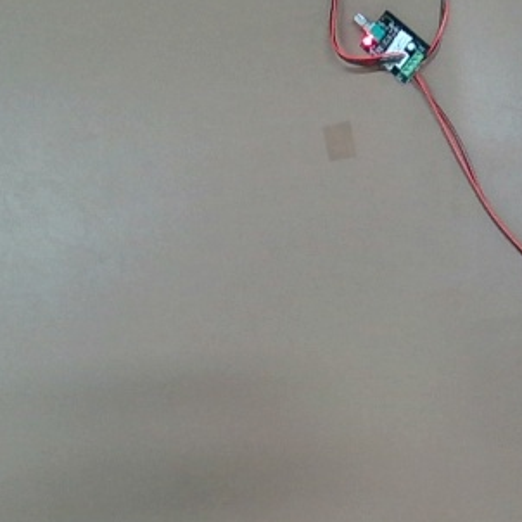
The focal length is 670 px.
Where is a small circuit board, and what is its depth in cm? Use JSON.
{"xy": [386, 35], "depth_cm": 54.1}
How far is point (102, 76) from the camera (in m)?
0.570
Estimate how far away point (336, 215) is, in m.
0.574
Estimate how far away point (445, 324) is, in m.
0.582
